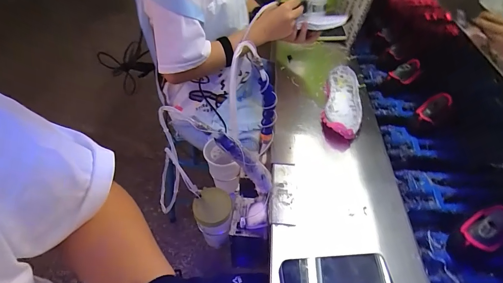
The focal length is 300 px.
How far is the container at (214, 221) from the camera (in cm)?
60.5
